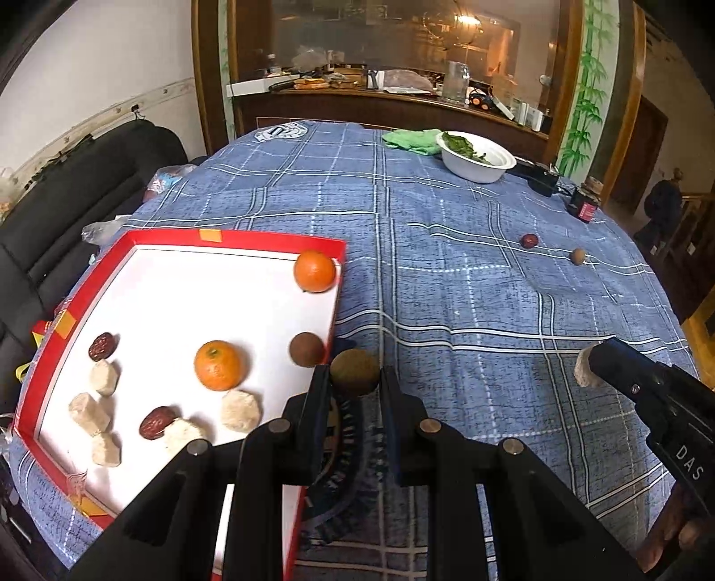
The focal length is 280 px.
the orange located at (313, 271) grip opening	3.1 centimetres
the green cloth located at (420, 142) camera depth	47.8 centimetres
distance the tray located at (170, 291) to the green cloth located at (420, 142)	51.1 centimetres
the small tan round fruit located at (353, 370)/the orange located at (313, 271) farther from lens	the orange
